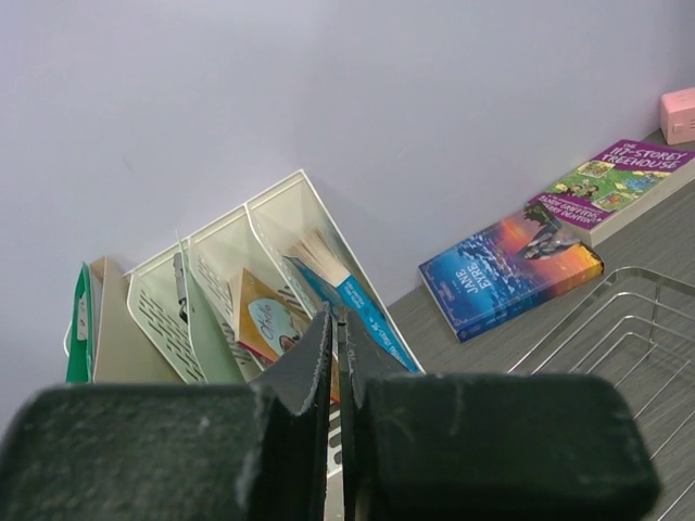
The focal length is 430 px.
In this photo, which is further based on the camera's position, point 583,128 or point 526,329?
point 583,128

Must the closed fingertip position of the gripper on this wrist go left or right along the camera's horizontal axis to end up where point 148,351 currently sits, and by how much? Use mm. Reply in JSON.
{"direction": "left", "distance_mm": 204}

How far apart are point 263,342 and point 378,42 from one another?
369 mm

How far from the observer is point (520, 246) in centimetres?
60.5

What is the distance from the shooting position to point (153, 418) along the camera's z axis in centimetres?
3.2

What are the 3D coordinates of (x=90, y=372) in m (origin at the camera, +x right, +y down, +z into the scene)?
(-0.194, 0.083, 0.318)

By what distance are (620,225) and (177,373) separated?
0.60 metres

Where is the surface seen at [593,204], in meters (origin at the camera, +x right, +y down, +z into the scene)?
(0.351, -0.083, 0.605)

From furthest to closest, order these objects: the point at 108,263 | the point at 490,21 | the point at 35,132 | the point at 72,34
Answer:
the point at 490,21, the point at 108,263, the point at 35,132, the point at 72,34

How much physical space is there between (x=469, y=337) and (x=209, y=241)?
1.169 ft

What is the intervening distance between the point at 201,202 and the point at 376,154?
227 mm

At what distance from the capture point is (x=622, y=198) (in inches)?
23.23

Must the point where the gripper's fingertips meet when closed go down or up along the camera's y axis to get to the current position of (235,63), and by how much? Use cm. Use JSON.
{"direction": "up", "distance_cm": 23.0}

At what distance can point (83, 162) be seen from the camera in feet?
1.46

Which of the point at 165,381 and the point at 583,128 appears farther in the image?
the point at 583,128

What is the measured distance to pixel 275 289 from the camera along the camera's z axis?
1.918 feet

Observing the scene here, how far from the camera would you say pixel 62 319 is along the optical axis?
20.29 inches

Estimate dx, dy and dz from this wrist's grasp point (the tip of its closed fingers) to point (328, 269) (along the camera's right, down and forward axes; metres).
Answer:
(-0.018, -0.011, 0.315)

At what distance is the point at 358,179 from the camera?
56.2 cm

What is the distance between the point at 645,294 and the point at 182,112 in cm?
57.2

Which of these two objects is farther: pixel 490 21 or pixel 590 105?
pixel 590 105

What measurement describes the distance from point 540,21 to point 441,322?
41.8 cm

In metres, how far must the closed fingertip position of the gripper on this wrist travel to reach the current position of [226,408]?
0.12

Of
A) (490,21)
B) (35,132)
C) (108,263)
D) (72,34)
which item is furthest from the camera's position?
(490,21)

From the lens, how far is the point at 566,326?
1.678 ft

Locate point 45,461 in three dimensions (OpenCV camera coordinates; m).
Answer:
(-0.022, 0.014, 0.030)

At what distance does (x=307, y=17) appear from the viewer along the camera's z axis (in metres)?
0.45
